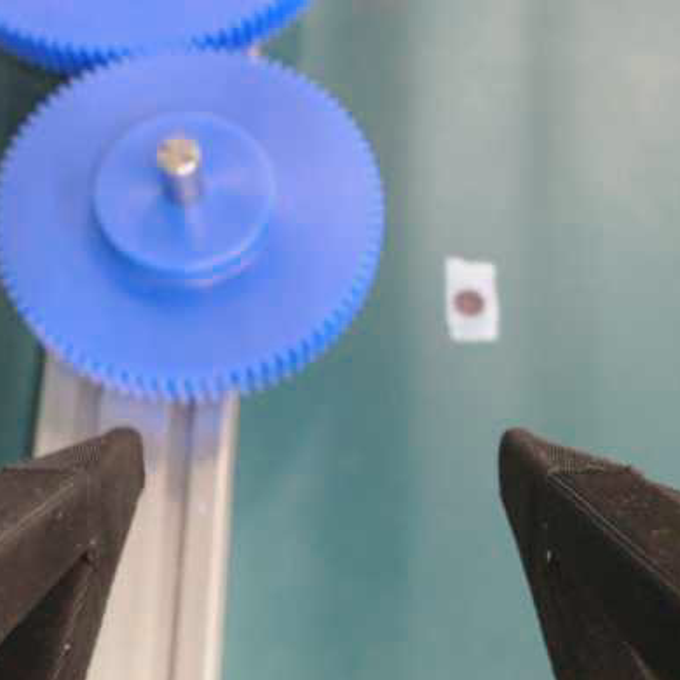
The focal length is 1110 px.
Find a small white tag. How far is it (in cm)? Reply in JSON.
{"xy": [471, 279], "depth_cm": 39.8}
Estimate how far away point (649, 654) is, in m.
0.113
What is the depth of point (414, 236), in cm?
40.3
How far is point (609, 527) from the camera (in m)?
0.120
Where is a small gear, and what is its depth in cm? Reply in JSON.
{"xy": [189, 208], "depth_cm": 33.4}
